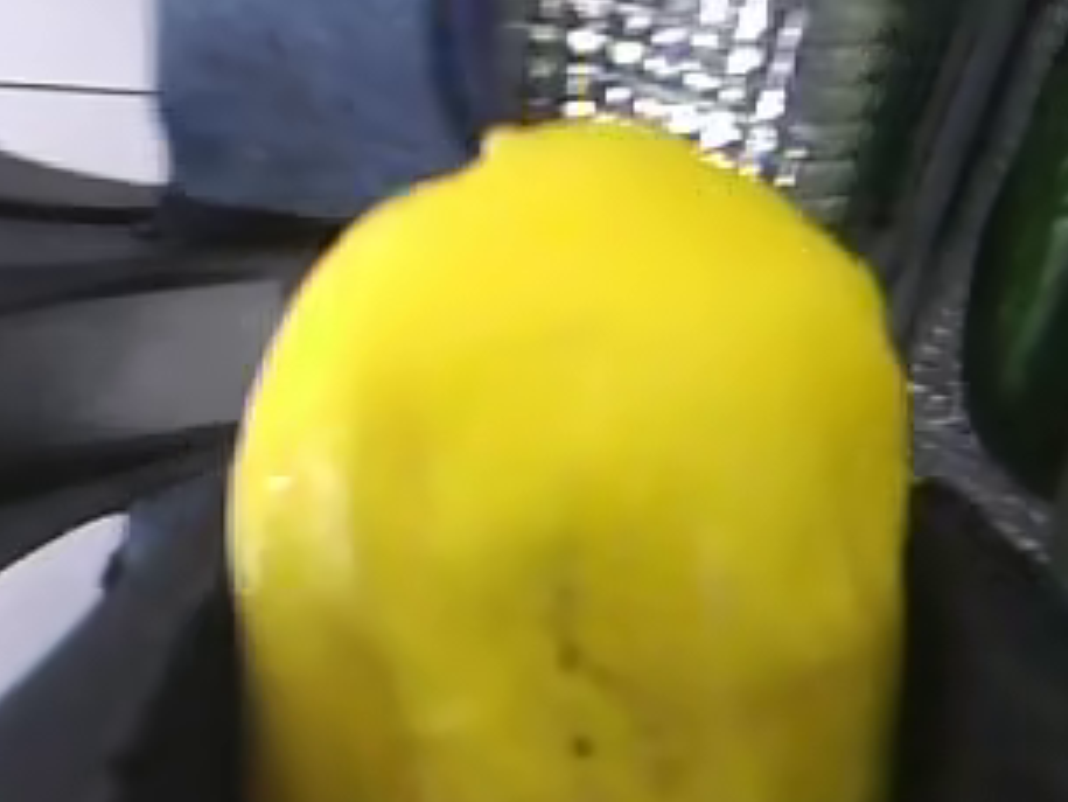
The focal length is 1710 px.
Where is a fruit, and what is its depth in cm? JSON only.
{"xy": [569, 621], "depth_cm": 9.4}
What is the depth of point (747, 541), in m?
0.095
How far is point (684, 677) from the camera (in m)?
0.095
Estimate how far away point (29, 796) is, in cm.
8.0
